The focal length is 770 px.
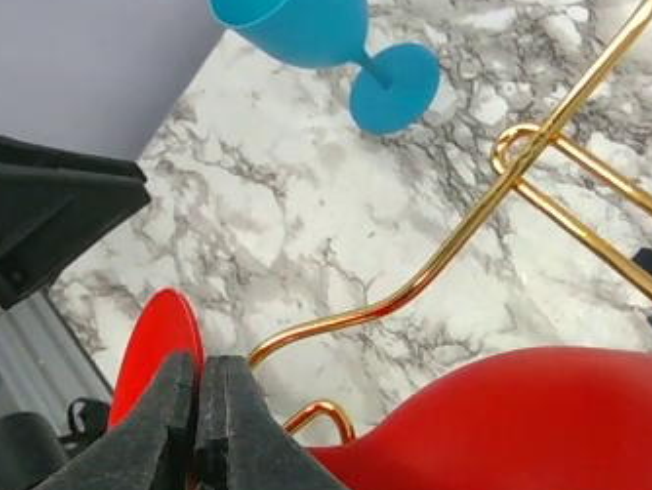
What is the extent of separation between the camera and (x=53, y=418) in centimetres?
67.9

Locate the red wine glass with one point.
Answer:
[569, 465]

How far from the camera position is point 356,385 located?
1.727ft

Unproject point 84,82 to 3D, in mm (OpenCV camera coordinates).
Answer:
(-225, -151, 702)

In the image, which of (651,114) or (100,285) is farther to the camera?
(100,285)

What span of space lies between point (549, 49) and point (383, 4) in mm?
152

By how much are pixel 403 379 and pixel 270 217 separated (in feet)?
0.594

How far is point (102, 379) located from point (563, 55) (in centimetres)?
45.0

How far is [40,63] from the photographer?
2.178ft

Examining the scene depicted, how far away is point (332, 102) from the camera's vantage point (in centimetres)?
62.3

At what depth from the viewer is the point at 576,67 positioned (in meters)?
0.519

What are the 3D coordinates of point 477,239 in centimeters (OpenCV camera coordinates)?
(9.7, -0.3, 51.5)

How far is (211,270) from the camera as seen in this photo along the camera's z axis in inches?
24.98

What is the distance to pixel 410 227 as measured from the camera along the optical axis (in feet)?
1.789

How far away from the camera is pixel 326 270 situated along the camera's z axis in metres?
0.571

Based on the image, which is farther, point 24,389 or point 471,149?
point 24,389

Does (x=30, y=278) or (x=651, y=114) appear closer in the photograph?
(x=30, y=278)

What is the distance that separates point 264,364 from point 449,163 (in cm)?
19.8
